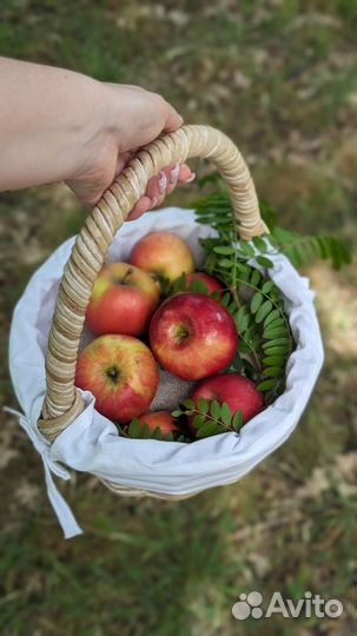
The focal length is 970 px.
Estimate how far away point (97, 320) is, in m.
0.874
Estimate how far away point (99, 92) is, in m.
0.743
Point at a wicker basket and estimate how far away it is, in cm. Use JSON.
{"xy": [98, 249], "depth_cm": 69.4}
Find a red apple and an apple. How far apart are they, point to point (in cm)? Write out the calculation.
Red apple: pixel (192, 336), depth ≈ 83.6 cm
Apple: pixel (118, 376), depth ≈ 81.9 cm
Difference in the image plane ≈ 7.1 cm
Depth difference = 83.6 - 81.9 = 1.7 cm
Distance = sqrt(difference in the image plane^2 + depth difference^2) = sqrt(7.1^2 + 1.7^2) = 7.3 cm
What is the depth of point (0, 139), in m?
0.701
